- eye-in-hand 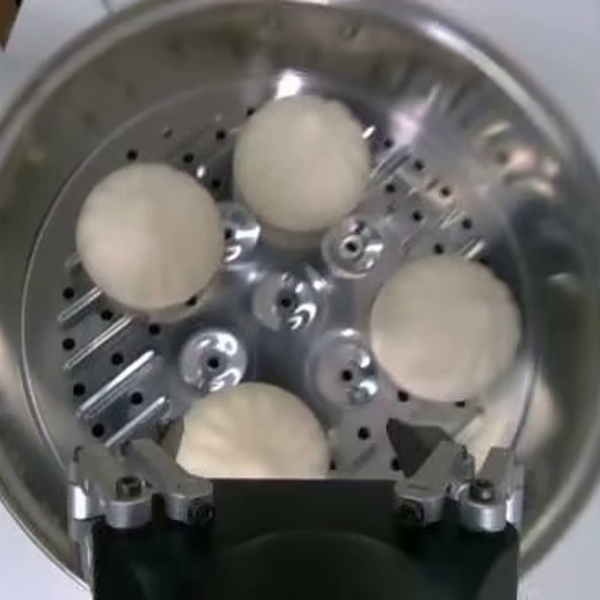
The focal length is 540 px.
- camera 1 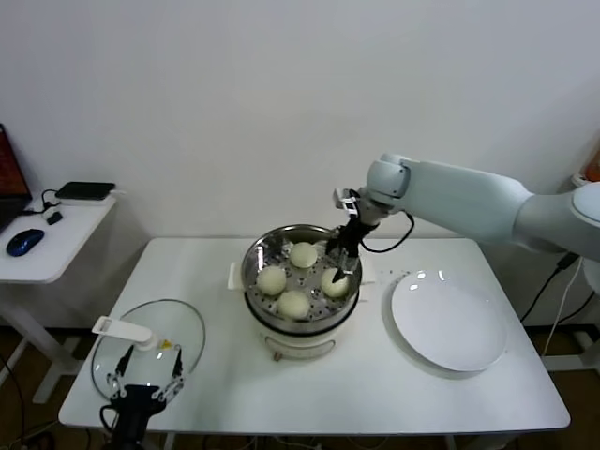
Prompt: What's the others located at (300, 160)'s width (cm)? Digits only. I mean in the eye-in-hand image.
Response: 7.2

